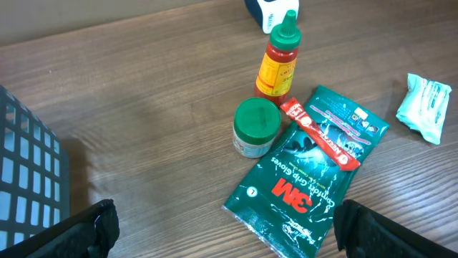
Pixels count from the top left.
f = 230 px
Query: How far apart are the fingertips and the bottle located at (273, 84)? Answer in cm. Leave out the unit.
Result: 29.8
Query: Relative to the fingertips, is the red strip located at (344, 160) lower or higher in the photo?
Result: higher
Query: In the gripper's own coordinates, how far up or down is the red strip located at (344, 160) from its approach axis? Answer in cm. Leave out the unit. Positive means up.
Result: -13.5
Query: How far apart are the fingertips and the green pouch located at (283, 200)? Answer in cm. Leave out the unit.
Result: 26.9
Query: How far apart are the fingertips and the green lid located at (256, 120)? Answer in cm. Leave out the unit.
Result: 23.7
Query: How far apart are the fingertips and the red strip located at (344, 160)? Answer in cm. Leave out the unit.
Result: 33.3
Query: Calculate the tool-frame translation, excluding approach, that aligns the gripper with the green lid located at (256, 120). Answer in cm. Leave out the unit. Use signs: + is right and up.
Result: [3.8, -6.0]
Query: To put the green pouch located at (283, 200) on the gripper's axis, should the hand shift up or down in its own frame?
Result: down
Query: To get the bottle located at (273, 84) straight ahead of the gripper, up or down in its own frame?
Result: down
